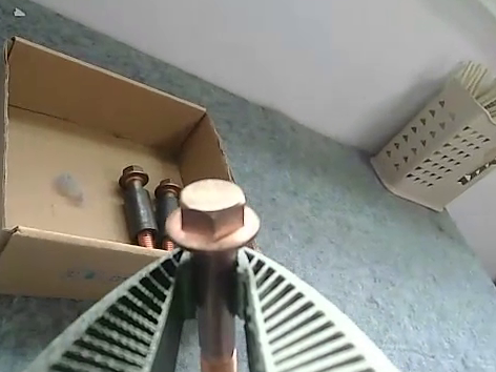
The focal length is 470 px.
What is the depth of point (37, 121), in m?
0.33
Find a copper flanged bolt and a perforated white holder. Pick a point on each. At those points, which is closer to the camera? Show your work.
Copper flanged bolt: pixel (141, 221), depth ≈ 30.4 cm
Perforated white holder: pixel (452, 144), depth ≈ 61.1 cm
Comparison: 30.4 < 61.1
Closer: copper flanged bolt
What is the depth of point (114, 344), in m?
0.09
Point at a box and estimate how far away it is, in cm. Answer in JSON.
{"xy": [61, 115], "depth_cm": 33.8}
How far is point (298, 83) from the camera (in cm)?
57.0
